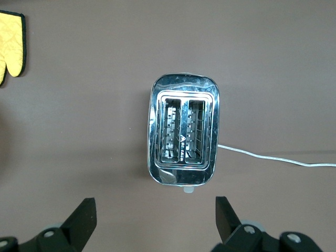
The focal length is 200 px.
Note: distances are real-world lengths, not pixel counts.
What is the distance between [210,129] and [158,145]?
121 millimetres

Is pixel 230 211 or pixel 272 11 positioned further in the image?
pixel 272 11

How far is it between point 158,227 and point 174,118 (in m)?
0.383

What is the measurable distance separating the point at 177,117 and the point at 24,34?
0.537 meters

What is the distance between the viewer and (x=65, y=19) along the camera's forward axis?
603 millimetres

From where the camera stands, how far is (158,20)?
1.994 ft

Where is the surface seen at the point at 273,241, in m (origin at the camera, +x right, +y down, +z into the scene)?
(0.053, 0.058, 0.102)

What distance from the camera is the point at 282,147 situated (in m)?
0.631

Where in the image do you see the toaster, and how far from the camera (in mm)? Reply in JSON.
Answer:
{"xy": [184, 136], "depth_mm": 440}

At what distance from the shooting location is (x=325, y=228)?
64.4 cm

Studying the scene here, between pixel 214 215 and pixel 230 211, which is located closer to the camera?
pixel 230 211

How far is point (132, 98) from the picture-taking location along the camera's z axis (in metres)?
0.617

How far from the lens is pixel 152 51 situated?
24.07 inches

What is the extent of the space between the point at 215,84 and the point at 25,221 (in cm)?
69.5

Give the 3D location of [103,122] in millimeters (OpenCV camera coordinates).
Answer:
(-200, -13, 618)

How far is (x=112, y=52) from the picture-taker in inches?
24.00

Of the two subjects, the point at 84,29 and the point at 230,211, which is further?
the point at 84,29

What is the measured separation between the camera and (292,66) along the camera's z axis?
24.43 inches
